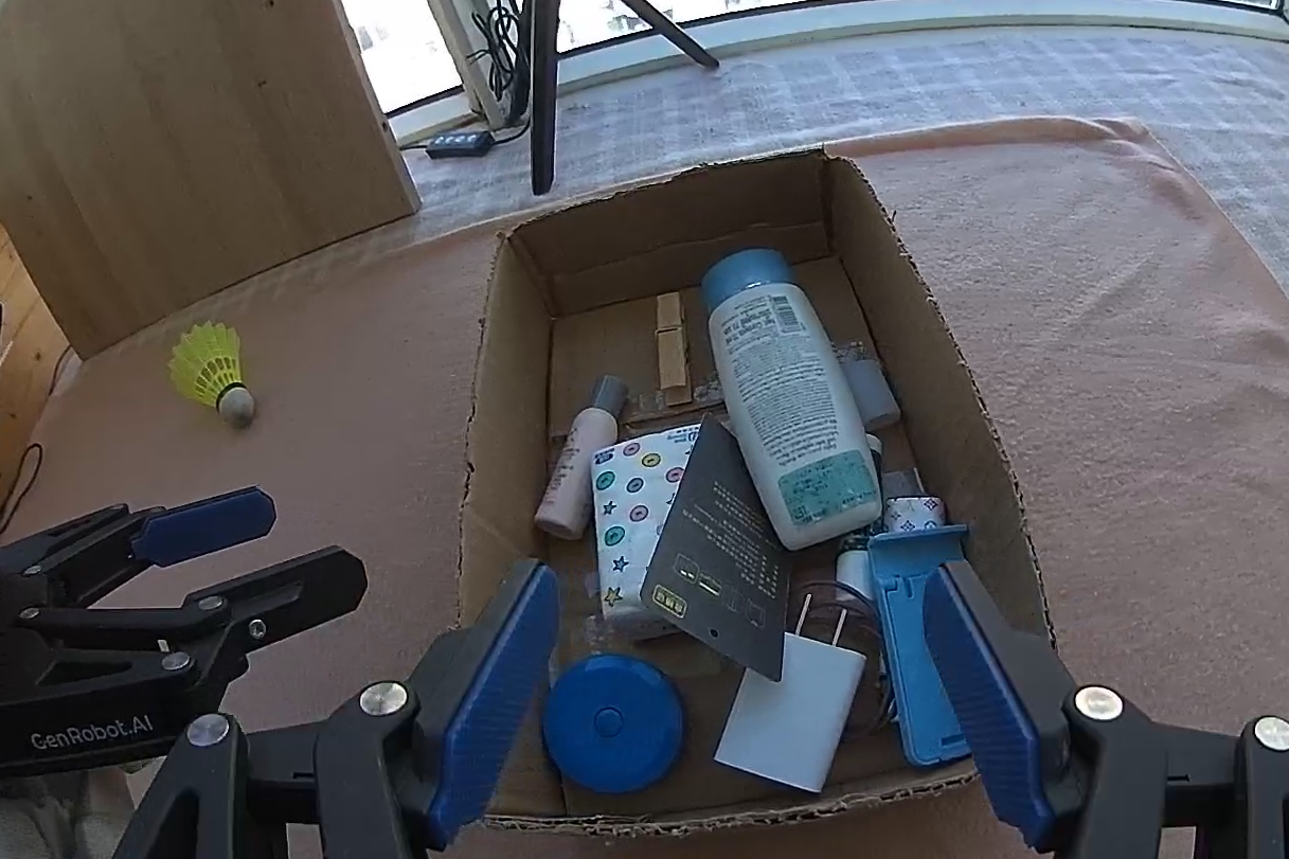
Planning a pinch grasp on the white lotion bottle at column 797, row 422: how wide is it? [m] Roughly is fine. roughly 0.05 m
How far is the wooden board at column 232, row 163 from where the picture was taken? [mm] roughly 390 mm
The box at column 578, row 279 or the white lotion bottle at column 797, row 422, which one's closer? the white lotion bottle
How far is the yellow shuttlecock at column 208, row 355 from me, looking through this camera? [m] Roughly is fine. roughly 0.34 m
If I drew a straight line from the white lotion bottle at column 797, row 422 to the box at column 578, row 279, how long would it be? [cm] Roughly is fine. roughly 15 cm
